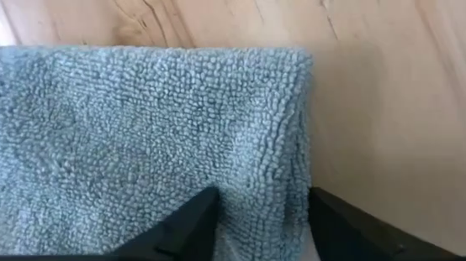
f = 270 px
Operator: Which side of the fingers is the light blue towel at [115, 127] on, and how far over?
A: 6 cm to the right B: 6 cm to the left
Robot: B
Operator: Up or down from the gripper's aim in the wrist cam: how far to the light blue towel?
A: 3 cm down B: 3 cm up
Robot: B
